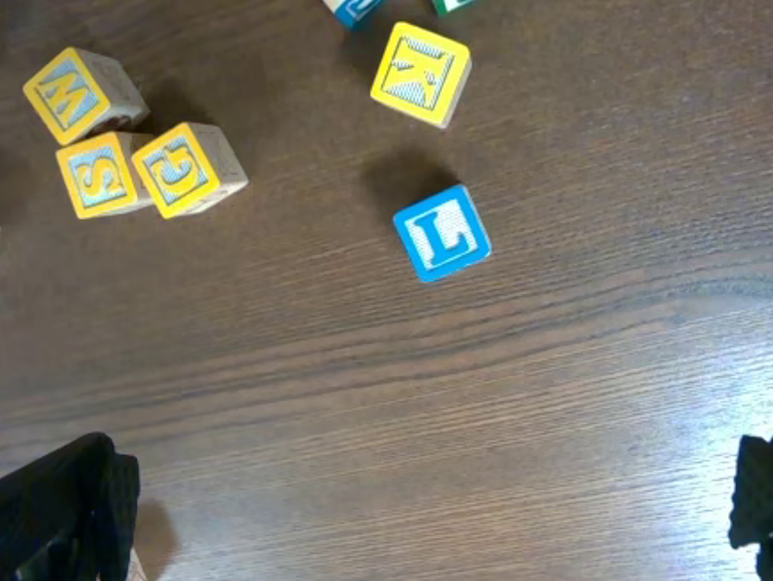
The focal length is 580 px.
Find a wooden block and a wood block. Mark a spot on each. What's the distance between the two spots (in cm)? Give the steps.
Wooden block: at (86, 100), depth ≈ 24.0 cm
Wood block: at (186, 163), depth ≈ 23.8 cm
Gap in the image plane ≈ 5.0 cm
Depth gap = 24.0 − 23.8 = 0.2 cm
Straight-line distance = √(gap in the image plane² + depth gap²) = √(5.0² + 0.2²) = 5.0 cm
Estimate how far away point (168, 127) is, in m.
0.269
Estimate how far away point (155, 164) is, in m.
0.240
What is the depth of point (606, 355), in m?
0.258
